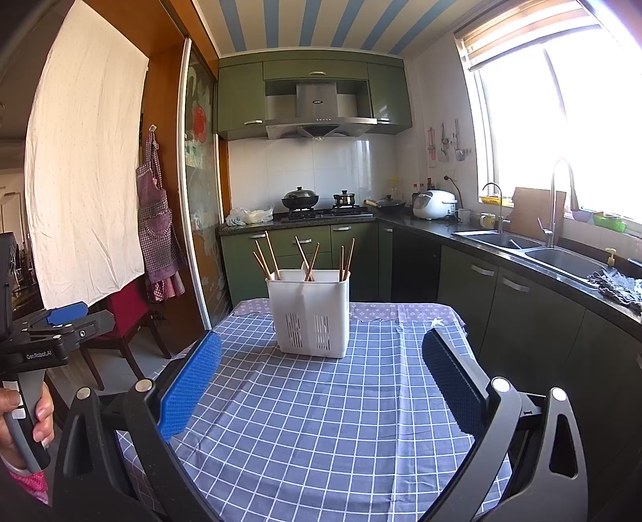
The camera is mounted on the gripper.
Based on this photo, what's the distance between the table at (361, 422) and the white slotted holder at (308, 313), in cm? Answer in a sentence.
Answer: A straight line from the table to the white slotted holder would be 20.7 centimeters long.
Would a 8 centimeters slot accommodate the white slotted holder widthwise? Return a boolean.
Answer: False
Depth of the table from the viewer, in cm? Answer in a sentence.
Answer: The distance from the camera to the table is 29.7 centimeters.
